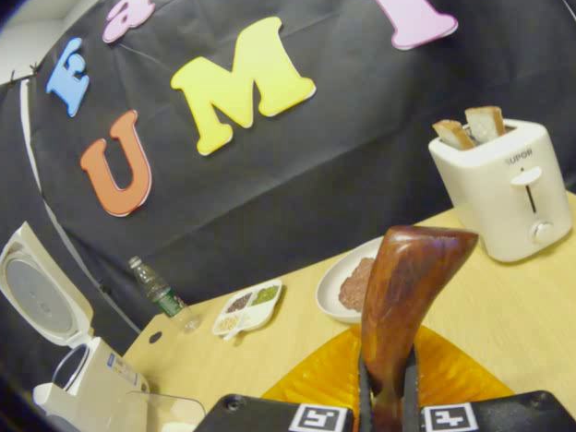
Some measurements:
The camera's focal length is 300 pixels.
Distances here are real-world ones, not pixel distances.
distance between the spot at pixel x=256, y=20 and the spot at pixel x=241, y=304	811 millimetres
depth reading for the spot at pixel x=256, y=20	655 millimetres
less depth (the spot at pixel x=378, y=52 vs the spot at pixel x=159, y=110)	The spot at pixel x=378, y=52
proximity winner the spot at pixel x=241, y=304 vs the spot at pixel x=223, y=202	The spot at pixel x=241, y=304
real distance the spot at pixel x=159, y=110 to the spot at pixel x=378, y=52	650 millimetres
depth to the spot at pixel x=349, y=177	714 millimetres
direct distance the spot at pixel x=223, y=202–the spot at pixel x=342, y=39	577 millimetres
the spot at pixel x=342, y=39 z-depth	605 millimetres
